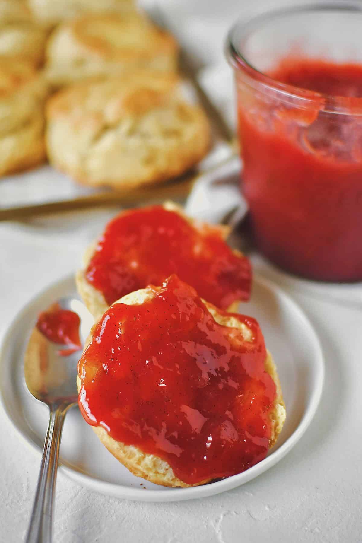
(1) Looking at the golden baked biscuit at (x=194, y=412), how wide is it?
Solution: about 2.6 in
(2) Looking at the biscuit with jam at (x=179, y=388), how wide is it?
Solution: about 2.6 in
